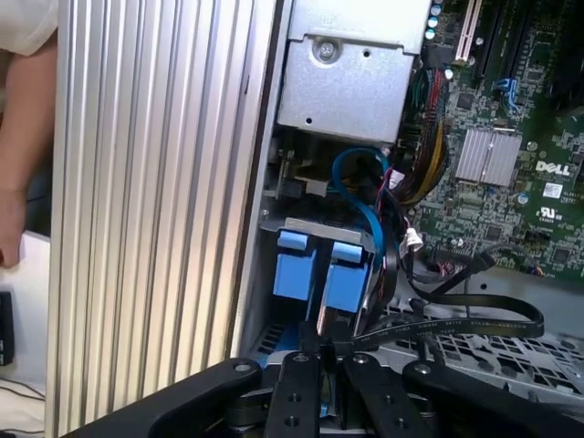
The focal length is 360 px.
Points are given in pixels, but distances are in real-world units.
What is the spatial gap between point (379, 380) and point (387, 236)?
0.155 m

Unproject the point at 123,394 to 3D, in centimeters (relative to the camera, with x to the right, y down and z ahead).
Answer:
(-21.0, 21.3, 44.3)

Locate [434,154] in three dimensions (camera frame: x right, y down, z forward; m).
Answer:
(0.096, -0.046, 0.242)

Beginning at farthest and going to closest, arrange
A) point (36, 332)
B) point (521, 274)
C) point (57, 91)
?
point (36, 332) > point (57, 91) > point (521, 274)

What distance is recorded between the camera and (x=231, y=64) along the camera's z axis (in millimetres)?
355

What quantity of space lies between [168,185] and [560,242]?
37.5 cm

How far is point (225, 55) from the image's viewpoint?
354 millimetres

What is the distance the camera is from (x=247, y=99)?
0.358 meters

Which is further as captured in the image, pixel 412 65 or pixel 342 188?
pixel 342 188

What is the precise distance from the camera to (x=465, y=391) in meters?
0.091

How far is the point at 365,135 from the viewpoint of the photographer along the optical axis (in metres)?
0.183

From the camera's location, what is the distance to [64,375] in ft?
1.498

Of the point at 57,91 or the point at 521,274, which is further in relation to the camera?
the point at 57,91

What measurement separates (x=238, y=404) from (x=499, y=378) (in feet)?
0.768

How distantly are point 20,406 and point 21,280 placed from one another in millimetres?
217

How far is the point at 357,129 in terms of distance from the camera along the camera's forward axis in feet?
0.602

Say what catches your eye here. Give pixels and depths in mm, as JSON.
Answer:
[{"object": "drive cage", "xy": [347, 286], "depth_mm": 208}]

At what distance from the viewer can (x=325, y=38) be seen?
0.590ft
